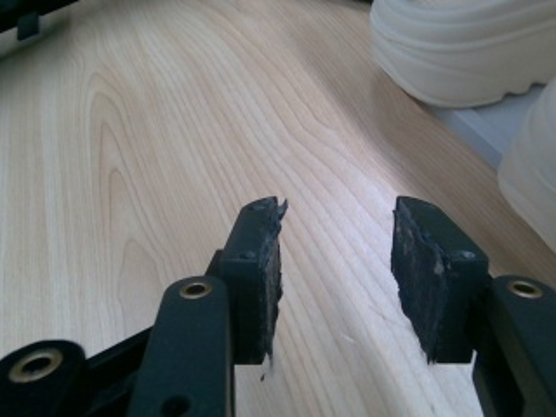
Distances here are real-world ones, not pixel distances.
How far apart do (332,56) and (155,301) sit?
7.57 inches

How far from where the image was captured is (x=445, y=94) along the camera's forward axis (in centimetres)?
18.4

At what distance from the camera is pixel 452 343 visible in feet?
0.256

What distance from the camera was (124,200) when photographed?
0.230m

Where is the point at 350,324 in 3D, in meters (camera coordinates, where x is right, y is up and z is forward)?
(0.031, -0.049, 0.159)

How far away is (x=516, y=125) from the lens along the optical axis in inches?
7.13

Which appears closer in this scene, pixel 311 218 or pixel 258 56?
pixel 311 218

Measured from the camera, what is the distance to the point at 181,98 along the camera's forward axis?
0.889ft

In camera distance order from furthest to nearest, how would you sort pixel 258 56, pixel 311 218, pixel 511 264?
1. pixel 258 56
2. pixel 311 218
3. pixel 511 264

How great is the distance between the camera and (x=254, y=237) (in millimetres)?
87

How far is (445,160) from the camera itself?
191 millimetres

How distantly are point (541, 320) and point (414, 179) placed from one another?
13.7 cm

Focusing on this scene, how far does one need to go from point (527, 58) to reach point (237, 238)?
17.0 centimetres

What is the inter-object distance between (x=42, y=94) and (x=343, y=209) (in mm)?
271

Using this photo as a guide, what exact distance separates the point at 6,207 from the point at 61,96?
0.104 metres

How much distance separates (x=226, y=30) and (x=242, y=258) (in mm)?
276

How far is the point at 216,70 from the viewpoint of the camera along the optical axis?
280 millimetres

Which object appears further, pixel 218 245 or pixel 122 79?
pixel 122 79

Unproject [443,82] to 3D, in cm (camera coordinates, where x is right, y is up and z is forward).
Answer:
(8.1, 6.2, 17.8)

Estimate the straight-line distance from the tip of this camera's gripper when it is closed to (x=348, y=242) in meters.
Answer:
0.071

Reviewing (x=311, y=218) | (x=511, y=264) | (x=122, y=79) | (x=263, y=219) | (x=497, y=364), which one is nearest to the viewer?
(x=497, y=364)

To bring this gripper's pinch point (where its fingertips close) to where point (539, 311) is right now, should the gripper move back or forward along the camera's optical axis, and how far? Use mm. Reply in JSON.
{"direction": "back", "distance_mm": 50}

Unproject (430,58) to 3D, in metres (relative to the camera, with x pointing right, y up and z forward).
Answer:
(0.072, 0.071, 0.172)

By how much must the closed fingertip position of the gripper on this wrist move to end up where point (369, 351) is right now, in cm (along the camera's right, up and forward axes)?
(2.0, -5.0, 3.9)

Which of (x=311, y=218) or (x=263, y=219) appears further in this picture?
(x=311, y=218)

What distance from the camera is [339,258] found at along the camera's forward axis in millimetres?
176

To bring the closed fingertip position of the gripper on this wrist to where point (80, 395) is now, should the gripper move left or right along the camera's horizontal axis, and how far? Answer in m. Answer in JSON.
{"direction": "left", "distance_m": 0.048}
